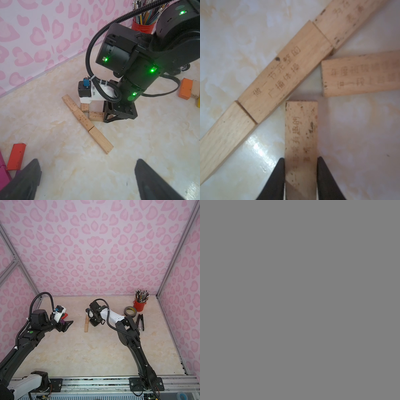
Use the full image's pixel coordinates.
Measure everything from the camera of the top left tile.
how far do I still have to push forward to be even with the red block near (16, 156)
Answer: About 14 centimetres, forward only.
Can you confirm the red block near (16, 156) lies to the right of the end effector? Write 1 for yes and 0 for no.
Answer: 0
